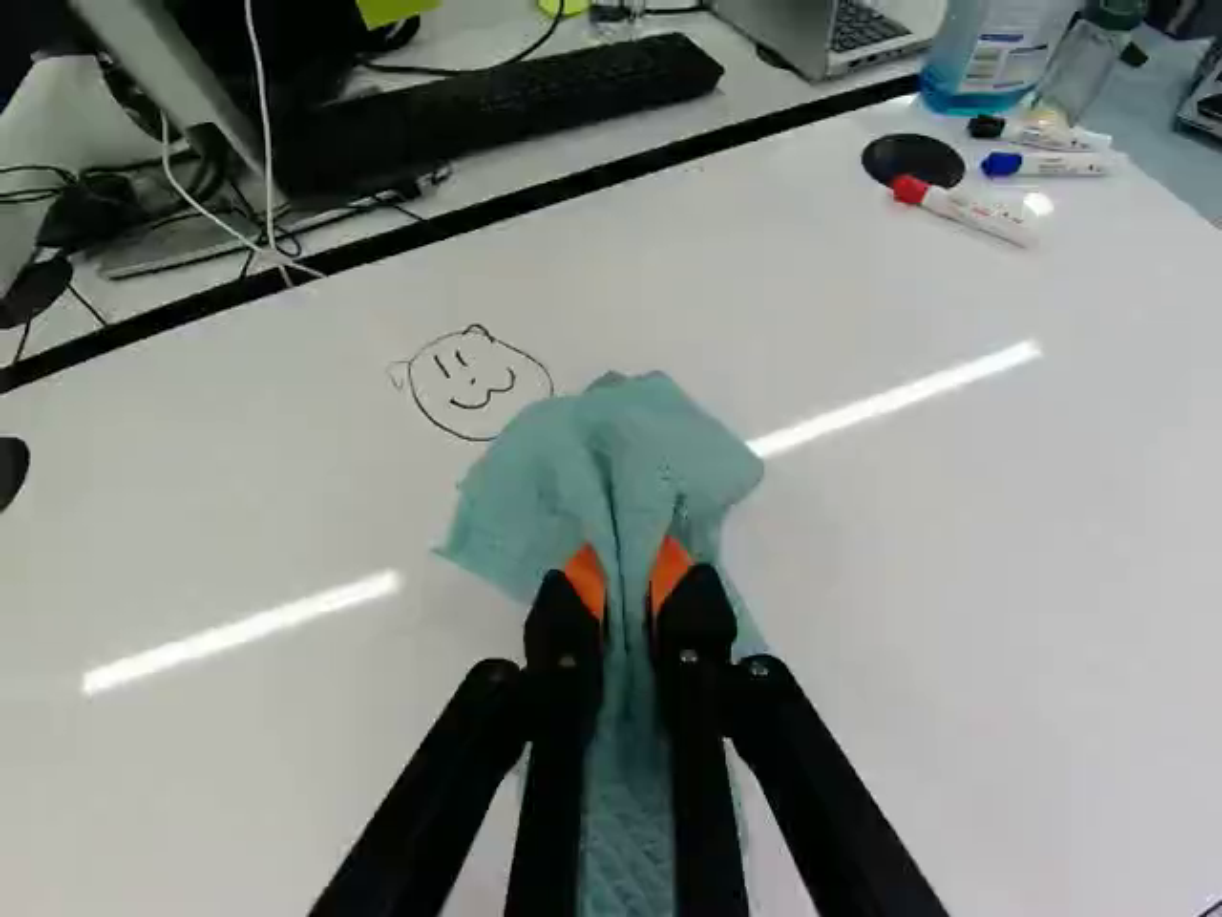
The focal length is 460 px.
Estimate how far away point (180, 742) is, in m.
0.241
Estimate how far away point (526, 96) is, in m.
0.439
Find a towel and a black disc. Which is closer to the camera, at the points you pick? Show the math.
Towel: at (617, 467), depth ≈ 16.7 cm
Black disc: at (898, 153), depth ≈ 41.8 cm
Comparison: 16.7 < 41.8
Closer to the camera: towel
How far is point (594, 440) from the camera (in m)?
0.175
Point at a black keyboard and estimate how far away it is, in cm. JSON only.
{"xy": [354, 148], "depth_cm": 41.6}
